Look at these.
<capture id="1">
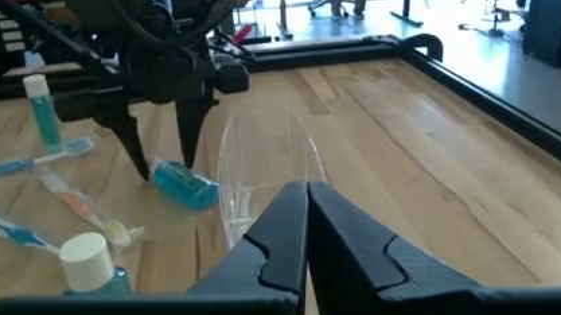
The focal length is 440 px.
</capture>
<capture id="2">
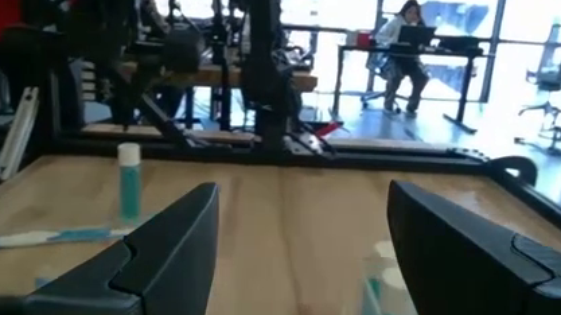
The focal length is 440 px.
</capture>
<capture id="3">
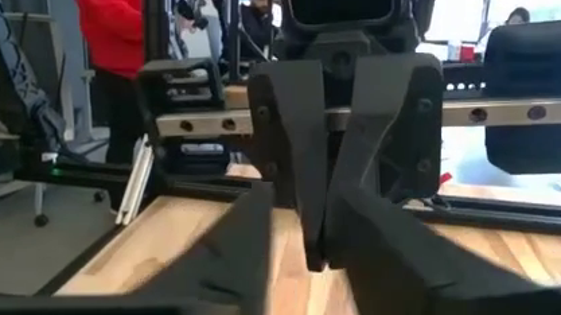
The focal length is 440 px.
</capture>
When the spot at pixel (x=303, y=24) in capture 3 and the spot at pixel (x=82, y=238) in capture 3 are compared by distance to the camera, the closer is the spot at pixel (x=303, y=24) in capture 3.
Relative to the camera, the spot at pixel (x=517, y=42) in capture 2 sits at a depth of 428 cm.
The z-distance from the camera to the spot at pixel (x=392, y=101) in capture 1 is 58 cm.
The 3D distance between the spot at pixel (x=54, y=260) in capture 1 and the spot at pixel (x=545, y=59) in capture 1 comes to 352 cm.
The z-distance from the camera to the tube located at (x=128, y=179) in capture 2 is 48 cm.
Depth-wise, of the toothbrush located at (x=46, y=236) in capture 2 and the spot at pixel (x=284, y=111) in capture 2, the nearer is the toothbrush located at (x=46, y=236) in capture 2.
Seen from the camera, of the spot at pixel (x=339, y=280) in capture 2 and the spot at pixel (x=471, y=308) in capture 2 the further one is the spot at pixel (x=339, y=280) in capture 2.
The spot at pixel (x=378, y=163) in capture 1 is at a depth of 45 cm.
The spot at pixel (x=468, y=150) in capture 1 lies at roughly 46 cm from the camera.
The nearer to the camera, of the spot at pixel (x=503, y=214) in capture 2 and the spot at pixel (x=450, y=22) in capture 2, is the spot at pixel (x=503, y=214) in capture 2.
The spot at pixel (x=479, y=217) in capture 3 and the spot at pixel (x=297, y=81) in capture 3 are 60 cm apart.
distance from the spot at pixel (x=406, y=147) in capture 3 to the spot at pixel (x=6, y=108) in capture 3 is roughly 76 cm
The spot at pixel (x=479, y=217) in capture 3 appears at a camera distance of 66 cm.
